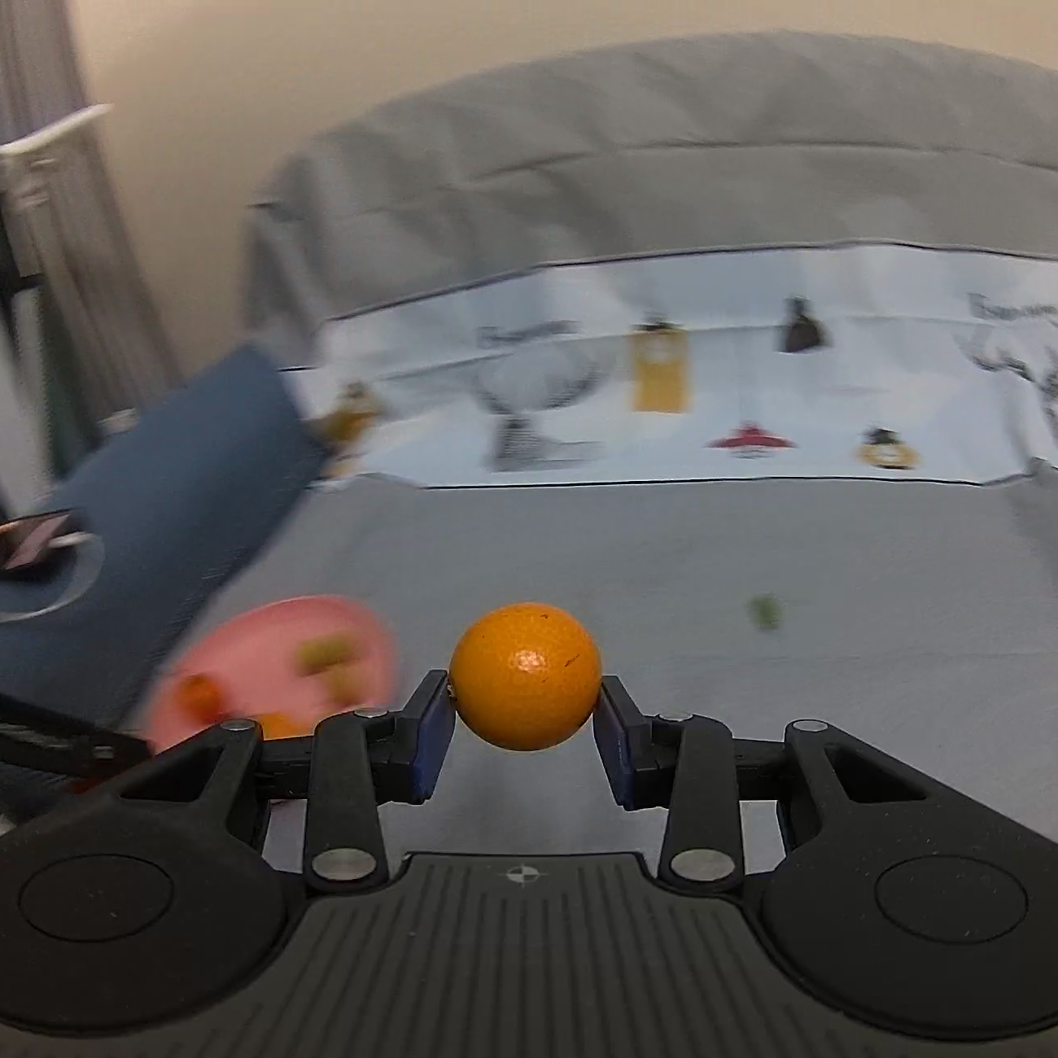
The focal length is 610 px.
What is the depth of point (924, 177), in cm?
49.8
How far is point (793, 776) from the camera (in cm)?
8.0
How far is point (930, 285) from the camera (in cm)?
53.9
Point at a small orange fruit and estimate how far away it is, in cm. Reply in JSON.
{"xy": [523, 670], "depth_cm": 12.5}
